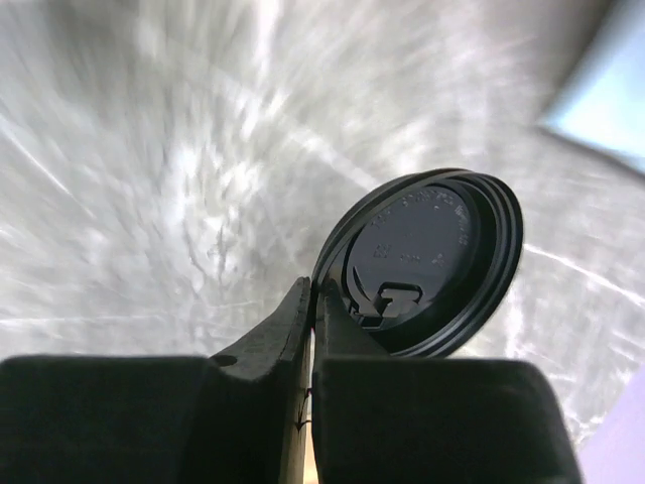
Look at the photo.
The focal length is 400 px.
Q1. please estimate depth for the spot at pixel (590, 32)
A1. 26.1 centimetres.

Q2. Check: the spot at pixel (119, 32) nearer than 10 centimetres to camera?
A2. No.

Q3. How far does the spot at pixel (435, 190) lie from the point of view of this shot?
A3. 14.7 centimetres.

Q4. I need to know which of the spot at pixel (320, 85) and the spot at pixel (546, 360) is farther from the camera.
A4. The spot at pixel (546, 360).

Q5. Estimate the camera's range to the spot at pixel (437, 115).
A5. 25.5 centimetres.

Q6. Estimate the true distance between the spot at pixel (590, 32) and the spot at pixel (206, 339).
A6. 33.3 centimetres.

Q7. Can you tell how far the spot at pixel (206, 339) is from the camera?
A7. 27.7 centimetres.

